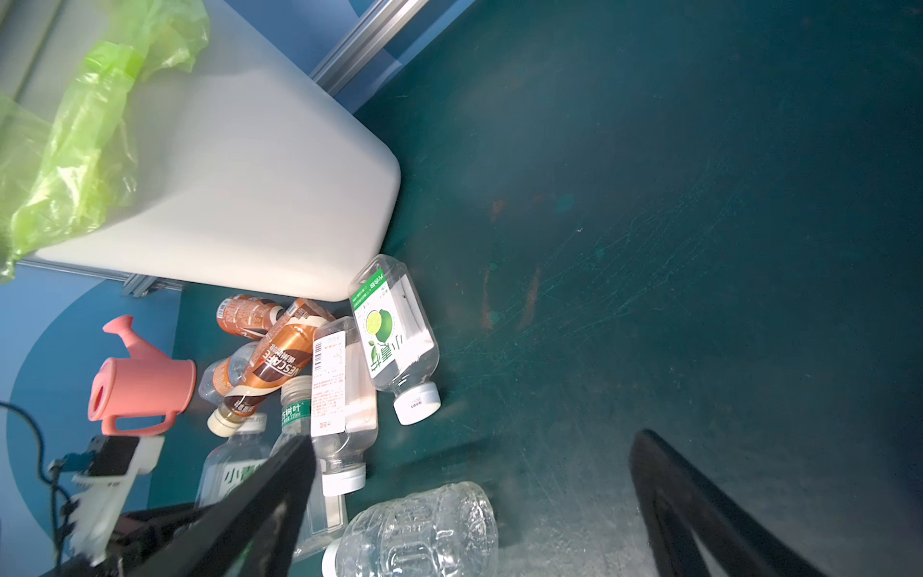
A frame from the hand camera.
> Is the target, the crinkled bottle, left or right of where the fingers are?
The answer is left.
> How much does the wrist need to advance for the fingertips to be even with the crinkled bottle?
63 millimetres ahead.
